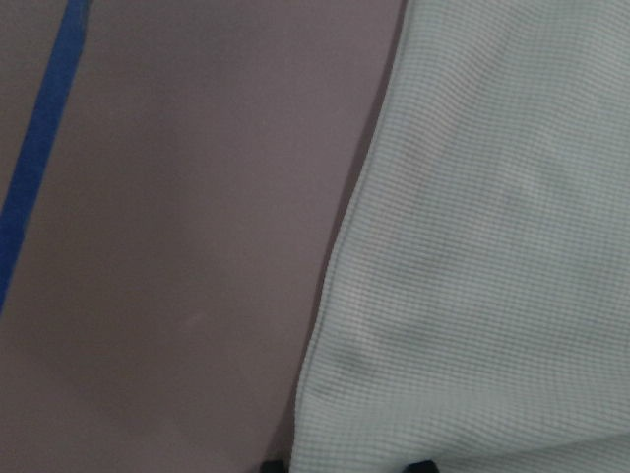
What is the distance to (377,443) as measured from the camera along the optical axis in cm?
14.5

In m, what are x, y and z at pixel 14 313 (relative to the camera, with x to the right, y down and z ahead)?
(-0.099, 0.024, 0.150)

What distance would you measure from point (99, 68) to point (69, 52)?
0.038ft

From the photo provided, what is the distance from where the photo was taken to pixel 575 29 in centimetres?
15.8

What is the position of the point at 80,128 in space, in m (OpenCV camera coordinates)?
(-0.079, -0.037, 0.154)

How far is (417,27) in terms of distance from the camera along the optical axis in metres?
0.155

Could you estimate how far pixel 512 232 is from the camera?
157 mm

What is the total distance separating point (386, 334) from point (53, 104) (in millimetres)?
136

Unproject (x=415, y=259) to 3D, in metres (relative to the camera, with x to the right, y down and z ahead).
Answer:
(0.034, 0.007, 0.155)

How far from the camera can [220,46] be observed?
0.157 metres

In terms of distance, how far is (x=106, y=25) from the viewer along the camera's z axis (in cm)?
15.6

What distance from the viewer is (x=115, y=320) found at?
15.1cm

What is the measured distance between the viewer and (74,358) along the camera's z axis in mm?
149

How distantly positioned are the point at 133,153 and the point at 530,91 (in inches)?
5.38

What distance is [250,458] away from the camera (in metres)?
0.150

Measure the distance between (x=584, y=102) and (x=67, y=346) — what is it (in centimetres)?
19.3

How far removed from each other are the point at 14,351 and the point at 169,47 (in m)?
0.113

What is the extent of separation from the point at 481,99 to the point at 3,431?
7.60 inches
